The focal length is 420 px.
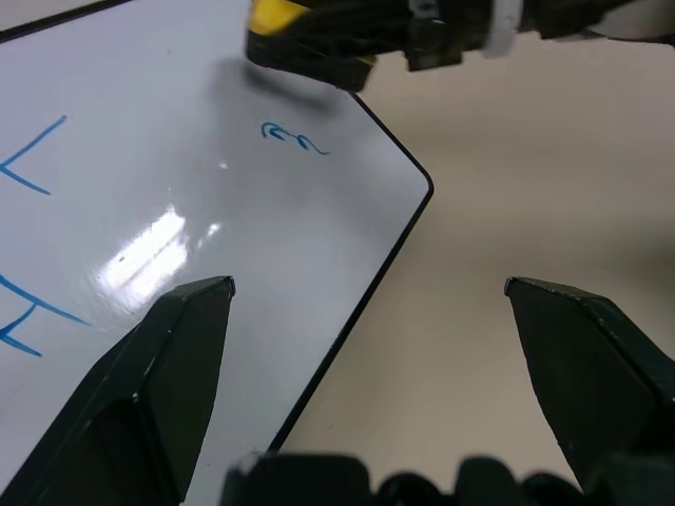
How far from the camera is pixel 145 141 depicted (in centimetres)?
19.3

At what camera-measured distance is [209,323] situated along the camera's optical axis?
0.281ft

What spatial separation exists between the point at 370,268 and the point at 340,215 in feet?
0.114

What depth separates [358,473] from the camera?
2.02 inches

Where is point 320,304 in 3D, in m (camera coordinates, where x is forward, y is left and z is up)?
(0.211, 0.009, -0.025)

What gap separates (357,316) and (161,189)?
115 millimetres

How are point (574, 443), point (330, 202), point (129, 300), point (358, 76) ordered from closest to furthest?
point (574, 443), point (129, 300), point (358, 76), point (330, 202)

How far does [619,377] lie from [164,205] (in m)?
0.178

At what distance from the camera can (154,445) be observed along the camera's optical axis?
0.063m

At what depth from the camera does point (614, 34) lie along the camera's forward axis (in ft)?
0.580

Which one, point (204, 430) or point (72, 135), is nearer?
point (204, 430)

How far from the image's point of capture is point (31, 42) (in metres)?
0.181

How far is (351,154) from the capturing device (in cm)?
26.2

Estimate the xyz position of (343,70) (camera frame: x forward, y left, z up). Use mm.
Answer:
(197, -3, 88)

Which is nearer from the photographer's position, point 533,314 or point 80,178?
point 533,314

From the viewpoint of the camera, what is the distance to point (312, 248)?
0.725 feet

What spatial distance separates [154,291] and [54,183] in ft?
0.193

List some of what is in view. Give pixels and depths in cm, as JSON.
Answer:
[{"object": "small squiggle", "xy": [296, 137], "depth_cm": 24.3}]
